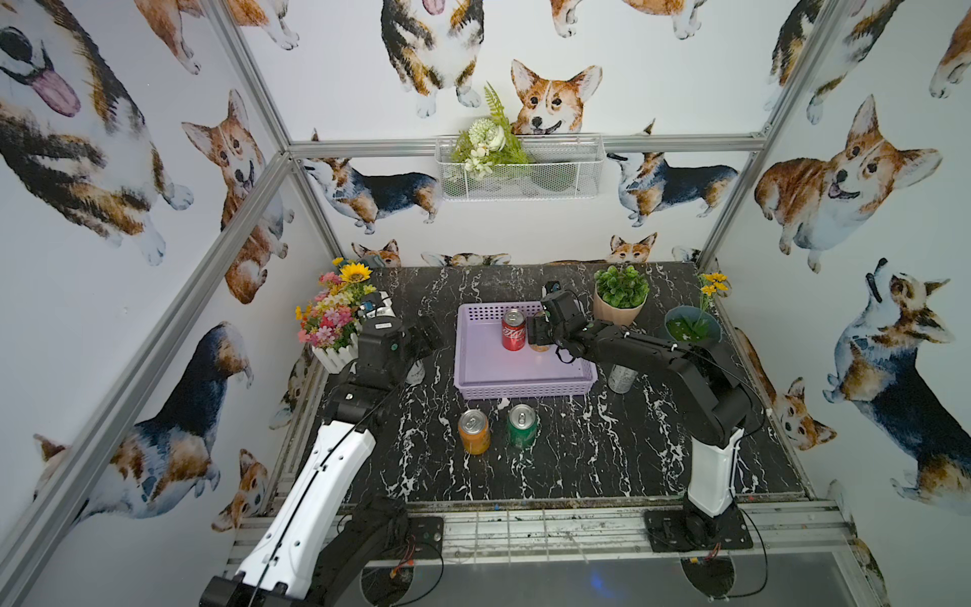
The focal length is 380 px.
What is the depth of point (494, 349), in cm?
103.7
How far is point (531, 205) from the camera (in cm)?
111.7
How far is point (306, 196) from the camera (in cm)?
101.8
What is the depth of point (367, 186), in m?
1.046
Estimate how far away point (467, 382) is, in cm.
97.6
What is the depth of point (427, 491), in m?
0.812
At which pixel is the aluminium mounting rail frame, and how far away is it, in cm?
(812, 530), 76.9 cm
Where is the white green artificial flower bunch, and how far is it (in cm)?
(476, 159), 81.1 cm
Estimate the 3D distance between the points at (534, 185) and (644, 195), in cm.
34.5
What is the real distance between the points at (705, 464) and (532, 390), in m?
0.412
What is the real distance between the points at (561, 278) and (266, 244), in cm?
80.8
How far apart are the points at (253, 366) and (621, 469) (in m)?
0.831
